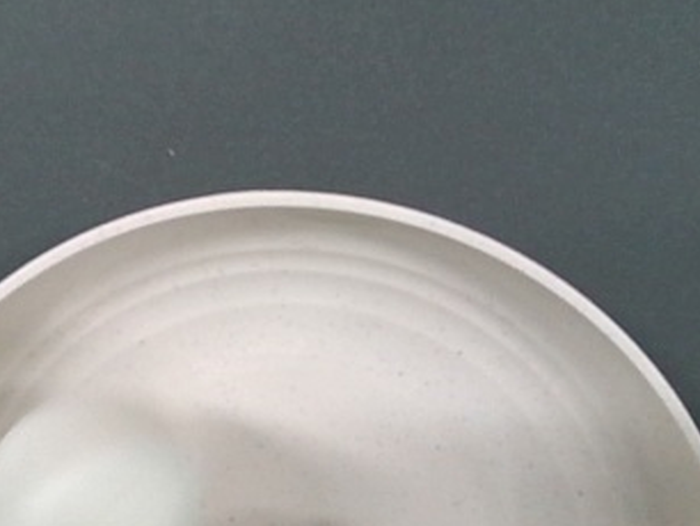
- Looking at this photo, what's the depth of the spot at 696,458?
A: 29.9 cm
B: 6.6 cm
C: 18.1 cm
D: 10.9 cm
- C
- What is the depth value of the spot at 598,181?
A: 38.1 cm
B: 20.2 cm
C: 72.0 cm
- B
- What depth does the camera see the spot at 131,165 at?
A: 20.3 cm
B: 43.2 cm
C: 63.0 cm
D: 29.6 cm
- A
- Report the depth value at the spot at 252,243.
A: 29.2 cm
B: 19.2 cm
- B
- Report the depth value at the spot at 44,72.
A: 20.1 cm
B: 42.6 cm
C: 90.7 cm
- A
